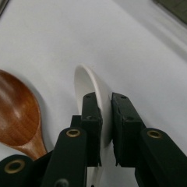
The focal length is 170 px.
nearer the camera? the point at 30,109 or the point at 5,56 -> The point at 30,109.
quick q: the point at 177,132 farther from cam than the point at 122,125? Reply YES or NO. -> YES
Work out how far the brown wooden spoon at 3,106 is from the camera's viewpoint. Answer in cm. -> Around 11.7 cm.
How far apart, point to point, are the point at 54,14 and the brown wooden spoon at 3,106? Answer in cm. -> It comes to 10.6 cm.
How far from the point at 177,132 is the point at 122,125? Answer in cm. -> ~7.3 cm
Does the point at 33,120 fall at a range of less than 7 cm from the camera? Reply YES or NO. -> NO
What is the distance between the point at 31,90 and the point at 30,109, measured point to point? Answer in cm. -> About 2.3 cm, straight-line.
Estimate the distance from the camera to the point at 31,90. Answer in cm. -> Around 13.7 cm.
